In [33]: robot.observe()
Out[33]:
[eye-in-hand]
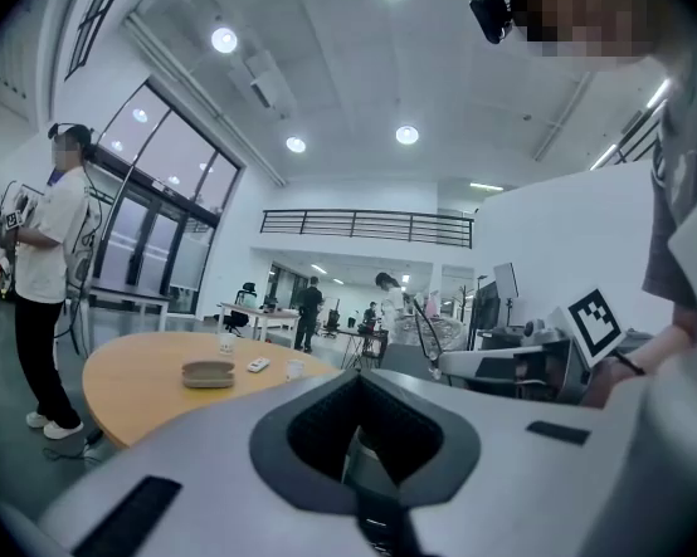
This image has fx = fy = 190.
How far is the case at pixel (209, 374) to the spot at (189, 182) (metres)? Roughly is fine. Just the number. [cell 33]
5.2
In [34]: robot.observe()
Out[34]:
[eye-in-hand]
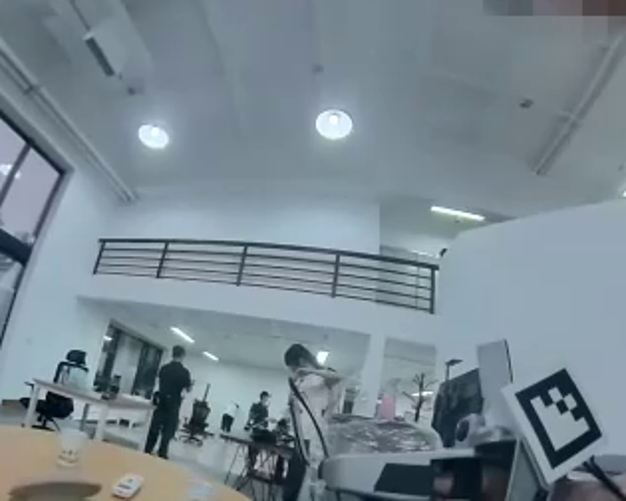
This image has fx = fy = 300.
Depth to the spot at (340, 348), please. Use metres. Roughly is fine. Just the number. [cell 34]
4.9
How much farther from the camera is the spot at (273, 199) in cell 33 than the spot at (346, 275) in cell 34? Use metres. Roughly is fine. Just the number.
0.8
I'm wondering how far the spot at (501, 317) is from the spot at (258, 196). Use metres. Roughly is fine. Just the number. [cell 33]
6.5
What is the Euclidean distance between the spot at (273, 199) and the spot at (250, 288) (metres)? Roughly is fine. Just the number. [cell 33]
3.6
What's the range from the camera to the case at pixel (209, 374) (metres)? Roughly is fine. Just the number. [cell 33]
0.5
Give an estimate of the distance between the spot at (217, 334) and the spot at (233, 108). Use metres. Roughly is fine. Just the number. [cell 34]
4.0
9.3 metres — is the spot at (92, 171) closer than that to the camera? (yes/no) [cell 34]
yes
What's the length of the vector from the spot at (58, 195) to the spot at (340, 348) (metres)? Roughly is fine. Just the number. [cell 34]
5.6
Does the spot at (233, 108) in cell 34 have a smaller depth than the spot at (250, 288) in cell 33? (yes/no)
no
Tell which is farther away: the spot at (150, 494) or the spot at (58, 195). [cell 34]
spot at (58, 195)
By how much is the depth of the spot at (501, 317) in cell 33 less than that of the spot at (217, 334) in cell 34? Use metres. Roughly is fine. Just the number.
3.4
